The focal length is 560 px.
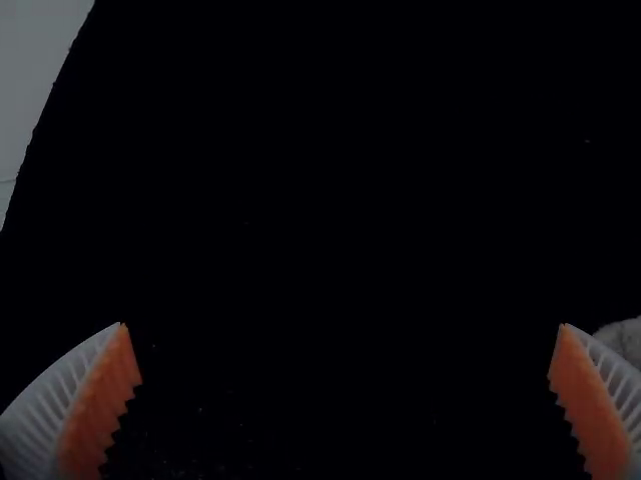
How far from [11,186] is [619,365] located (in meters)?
0.348

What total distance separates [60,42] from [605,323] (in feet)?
1.360

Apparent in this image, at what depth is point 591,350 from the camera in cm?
9.3

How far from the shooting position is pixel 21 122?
312 millimetres

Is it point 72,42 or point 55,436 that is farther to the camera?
point 72,42

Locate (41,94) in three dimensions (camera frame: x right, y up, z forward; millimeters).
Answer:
(-222, 112, 322)

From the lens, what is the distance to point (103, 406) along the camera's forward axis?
9.9 cm

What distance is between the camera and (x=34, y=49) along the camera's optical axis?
0.350 metres

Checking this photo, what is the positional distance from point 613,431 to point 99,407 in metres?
0.096

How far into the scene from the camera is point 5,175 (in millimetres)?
293

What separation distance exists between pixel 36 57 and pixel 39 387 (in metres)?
0.366

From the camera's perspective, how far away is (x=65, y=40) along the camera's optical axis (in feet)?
1.143

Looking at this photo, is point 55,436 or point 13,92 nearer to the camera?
point 55,436

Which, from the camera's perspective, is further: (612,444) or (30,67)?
(30,67)

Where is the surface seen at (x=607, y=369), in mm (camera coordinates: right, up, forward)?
(46, -22, 87)

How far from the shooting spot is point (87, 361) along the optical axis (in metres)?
0.100

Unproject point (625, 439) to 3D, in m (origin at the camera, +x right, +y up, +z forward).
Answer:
(0.045, -0.031, 0.074)

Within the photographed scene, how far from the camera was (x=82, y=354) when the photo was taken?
10.2 cm

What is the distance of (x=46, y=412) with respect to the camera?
0.085 metres

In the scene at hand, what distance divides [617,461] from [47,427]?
3.96 inches

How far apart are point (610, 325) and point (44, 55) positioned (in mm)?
421
